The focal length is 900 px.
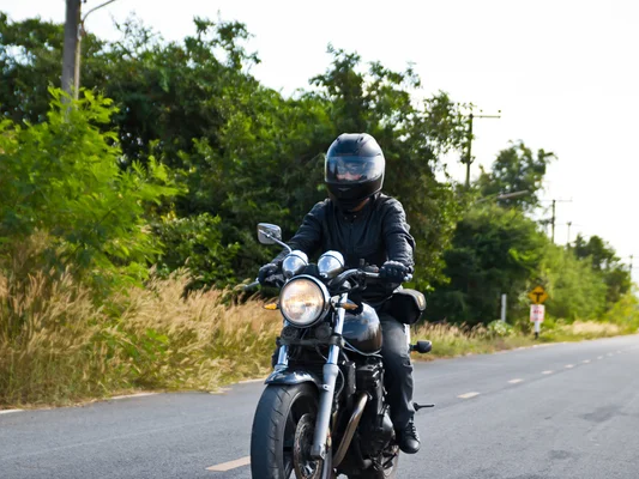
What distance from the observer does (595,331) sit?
203 ft

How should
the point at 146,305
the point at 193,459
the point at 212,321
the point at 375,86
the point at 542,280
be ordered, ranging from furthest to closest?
the point at 542,280 > the point at 375,86 > the point at 212,321 > the point at 146,305 > the point at 193,459

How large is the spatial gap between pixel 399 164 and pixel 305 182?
228 centimetres

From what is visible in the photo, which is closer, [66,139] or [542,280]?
[66,139]

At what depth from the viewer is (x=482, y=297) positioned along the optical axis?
37735 millimetres

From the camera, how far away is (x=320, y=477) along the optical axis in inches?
180

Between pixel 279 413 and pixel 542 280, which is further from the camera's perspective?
pixel 542 280

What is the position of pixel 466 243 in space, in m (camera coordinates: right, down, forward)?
(6.28, 0.18, 38.57)

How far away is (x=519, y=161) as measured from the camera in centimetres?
7438

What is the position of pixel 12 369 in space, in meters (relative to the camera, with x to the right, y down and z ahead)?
(-3.29, 1.40, 9.67)

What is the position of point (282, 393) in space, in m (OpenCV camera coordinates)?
(-0.18, 0.74, 4.36)

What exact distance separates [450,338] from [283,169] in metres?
7.92

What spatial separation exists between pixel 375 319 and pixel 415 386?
914 centimetres

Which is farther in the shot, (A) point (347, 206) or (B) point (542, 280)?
(B) point (542, 280)

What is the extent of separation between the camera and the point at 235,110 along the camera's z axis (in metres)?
26.1

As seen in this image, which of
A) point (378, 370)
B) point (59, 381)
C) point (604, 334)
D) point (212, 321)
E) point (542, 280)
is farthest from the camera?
point (604, 334)

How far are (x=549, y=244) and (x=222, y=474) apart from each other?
47.6 m

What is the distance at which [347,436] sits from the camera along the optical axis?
479cm

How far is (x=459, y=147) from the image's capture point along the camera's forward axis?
21.8 metres

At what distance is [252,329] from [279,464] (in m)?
11.1

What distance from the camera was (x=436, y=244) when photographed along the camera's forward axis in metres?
22.8

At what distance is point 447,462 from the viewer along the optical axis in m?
7.18

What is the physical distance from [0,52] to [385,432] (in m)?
28.4
